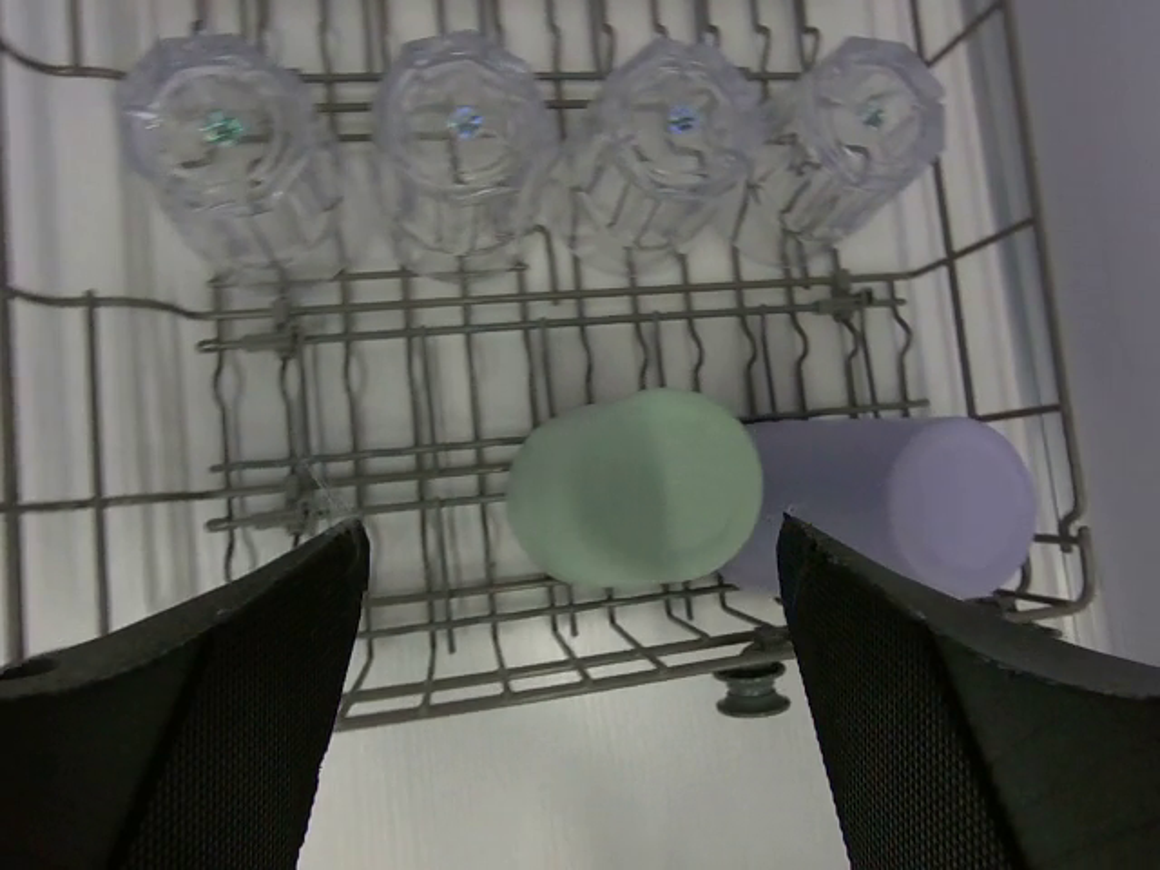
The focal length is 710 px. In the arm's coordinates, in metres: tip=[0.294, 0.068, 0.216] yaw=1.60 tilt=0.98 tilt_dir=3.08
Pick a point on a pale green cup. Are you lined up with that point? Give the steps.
Pale green cup: at (635, 493)
Where the gripper would land if lowered straight down: (520, 526)
Offset right in the image ≈ 0.028 m
Offset up in the image ≈ 0.011 m
Image right, in the arm's axes = (cos(yaw), sin(yaw)) = (cos(1.60), sin(1.60)) = (-0.029, 1.000)
Image up, in the arm's axes = (-sin(yaw), cos(yaw)) = (-1.000, -0.029)
Move = offset right * image right + offset up * image up = 0.028 * (-0.029, 1.000) + 0.011 * (-1.000, -0.029) = (-0.012, 0.028) m
Target = tip + move = (0.294, 0.068) + (-0.012, 0.028) = (0.282, 0.096) m
Distance to move = sqrt((-0.012)^2 + 0.028^2) = 0.030 m
Lined up (within 0.02 m)? 0.030 >= 0.02, so no
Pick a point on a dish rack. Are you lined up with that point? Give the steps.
Dish rack: at (194, 421)
Where the gripper would land if lowered straight down: (520, 526)
Offset right in the image ≈ -0.151 m
Offset up in the image ≈ 0.048 m
Image right, in the arm's axes = (cos(yaw), sin(yaw)) = (cos(1.60), sin(1.60)) = (-0.029, 1.000)
Image up, in the arm's axes = (-sin(yaw), cos(yaw)) = (-1.000, -0.029)
Move = offset right * image right + offset up * image up = -0.151 * (-0.029, 1.000) + 0.048 * (-1.000, -0.029) = (-0.044, -0.152) m
Target = tip + move = (0.294, 0.068) + (-0.044, -0.152) = (0.250, -0.084) m
Distance to move = sqrt((-0.044)^2 + (-0.152)^2) = 0.158 m
Lined up (within 0.02 m)? 0.158 >= 0.02, so no
